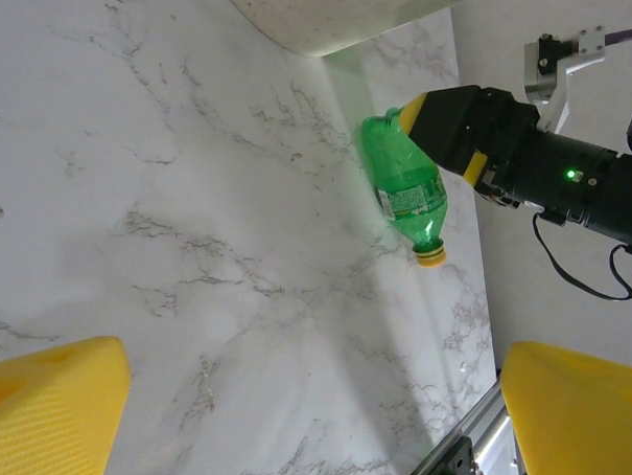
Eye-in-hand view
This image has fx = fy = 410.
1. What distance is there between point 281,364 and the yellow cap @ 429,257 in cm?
20.3 cm.
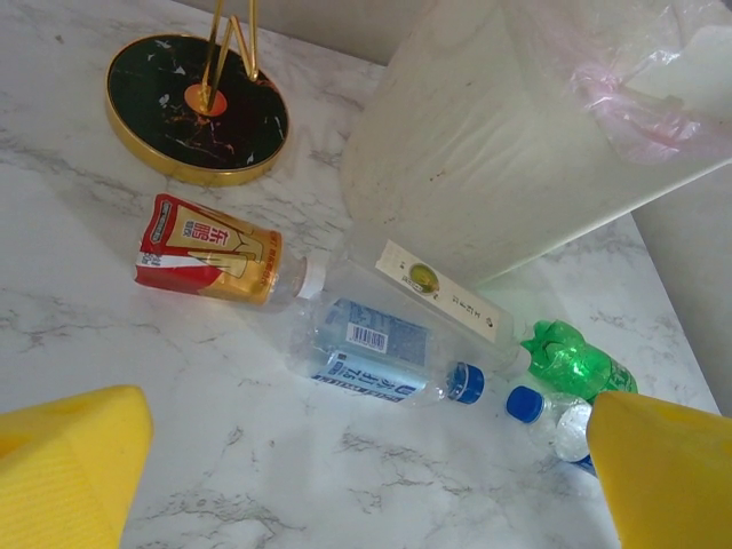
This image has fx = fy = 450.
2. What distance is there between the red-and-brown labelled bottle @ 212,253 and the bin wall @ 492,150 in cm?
19.8 cm.
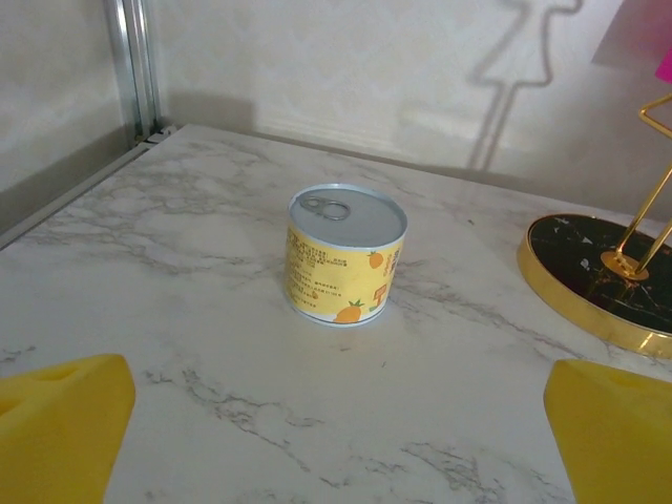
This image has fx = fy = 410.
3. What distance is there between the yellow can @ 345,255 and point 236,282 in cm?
9.2 cm.
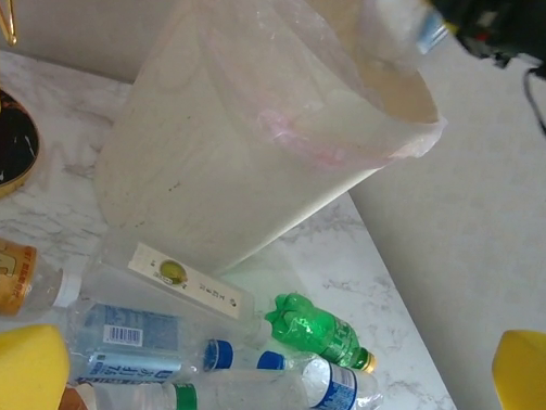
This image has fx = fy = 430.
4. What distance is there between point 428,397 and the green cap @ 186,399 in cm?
45.5 cm.
